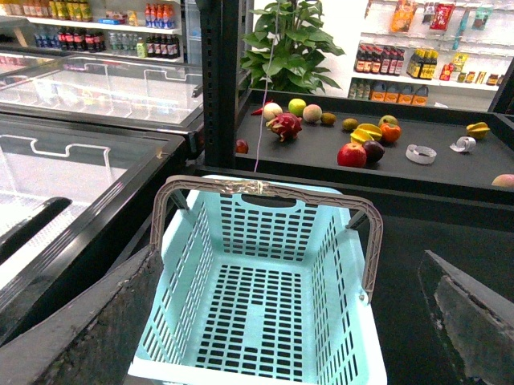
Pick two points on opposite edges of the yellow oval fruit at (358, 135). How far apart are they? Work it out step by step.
Physical size: about 9.6 cm
Endpoints: (350, 134), (373, 139)
Size in the image = sqrt((373 - 350)^2 + (139 - 134)^2) = 24 px
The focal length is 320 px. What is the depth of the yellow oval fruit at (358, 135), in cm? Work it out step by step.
Depth = focal length * physical size / size in the image = 320 * 9.6 / 24 = 128.0 cm
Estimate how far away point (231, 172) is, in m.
0.91
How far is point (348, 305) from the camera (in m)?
0.43
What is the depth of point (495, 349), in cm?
7.1
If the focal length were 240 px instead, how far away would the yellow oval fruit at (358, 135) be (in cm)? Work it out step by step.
Depth = focal length * physical size / size in the image = 240 * 9.6 / 24 = 96.0 cm
